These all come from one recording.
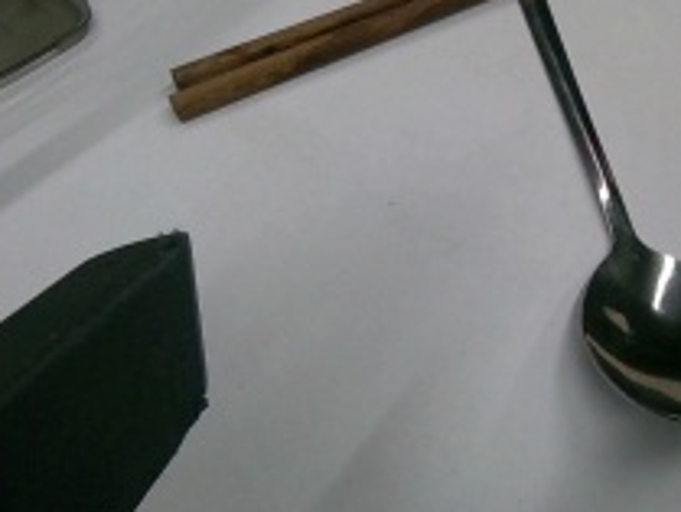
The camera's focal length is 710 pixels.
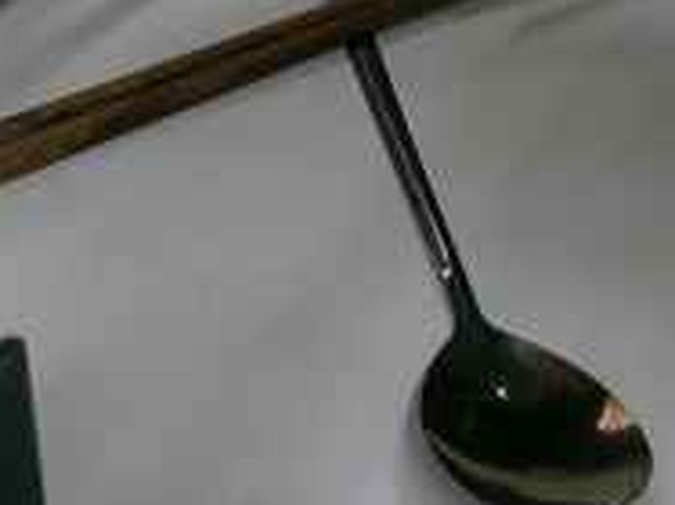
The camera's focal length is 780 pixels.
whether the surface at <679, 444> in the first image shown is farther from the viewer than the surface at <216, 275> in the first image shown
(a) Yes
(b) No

(b)

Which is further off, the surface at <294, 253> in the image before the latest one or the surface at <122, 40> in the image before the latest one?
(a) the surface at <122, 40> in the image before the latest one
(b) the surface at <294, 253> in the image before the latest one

(a)

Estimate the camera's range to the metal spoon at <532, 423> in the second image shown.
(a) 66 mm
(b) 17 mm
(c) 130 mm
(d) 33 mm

(c)

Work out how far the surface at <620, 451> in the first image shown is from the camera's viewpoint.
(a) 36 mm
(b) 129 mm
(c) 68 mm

(b)

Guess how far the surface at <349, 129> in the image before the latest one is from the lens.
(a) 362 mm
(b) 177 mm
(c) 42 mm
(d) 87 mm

(b)

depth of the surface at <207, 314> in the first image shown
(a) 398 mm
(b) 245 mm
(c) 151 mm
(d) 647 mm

(c)

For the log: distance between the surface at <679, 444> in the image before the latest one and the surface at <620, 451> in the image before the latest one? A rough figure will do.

12 mm

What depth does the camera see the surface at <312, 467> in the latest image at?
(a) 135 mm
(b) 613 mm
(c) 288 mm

(a)

